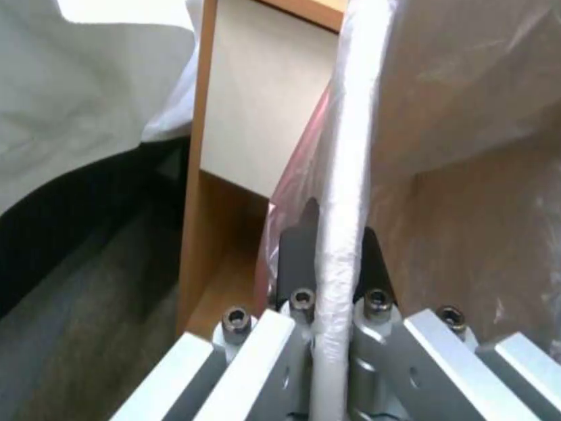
Query: If I drew a straight line from point (x=65, y=243) to point (x=160, y=264), how long would it be, in inches? Number only.
Result: 12.6
Query: How much farther away does point (x=146, y=208) sit than point (x=182, y=281), in inches? Number only.
Result: 11.9
Query: Which one is more distant from the lens: point (x=330, y=19) or point (x=160, y=264)?
Result: point (x=160, y=264)
